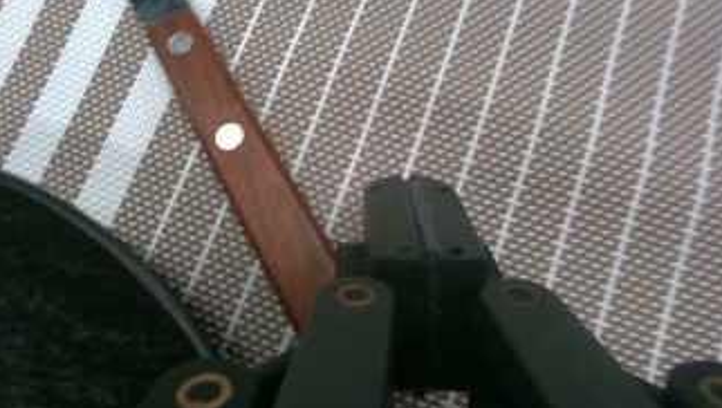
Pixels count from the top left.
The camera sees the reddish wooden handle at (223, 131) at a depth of 4.4 in.
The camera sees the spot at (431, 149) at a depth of 4.7 in.
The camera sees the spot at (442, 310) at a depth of 3.0 in.
